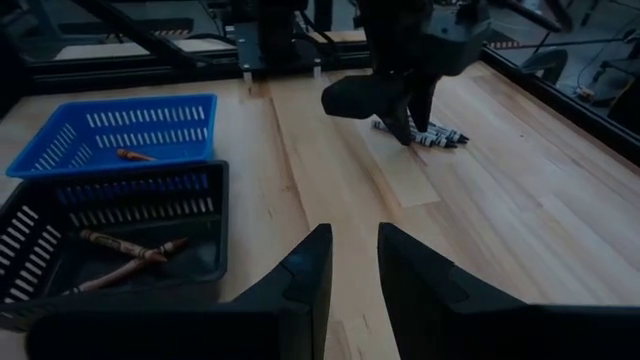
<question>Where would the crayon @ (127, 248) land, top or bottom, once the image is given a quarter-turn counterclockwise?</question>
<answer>bottom</answer>
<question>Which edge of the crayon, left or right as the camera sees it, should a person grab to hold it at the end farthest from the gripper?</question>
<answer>left</answer>
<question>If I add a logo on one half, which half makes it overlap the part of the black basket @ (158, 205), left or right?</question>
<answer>left</answer>
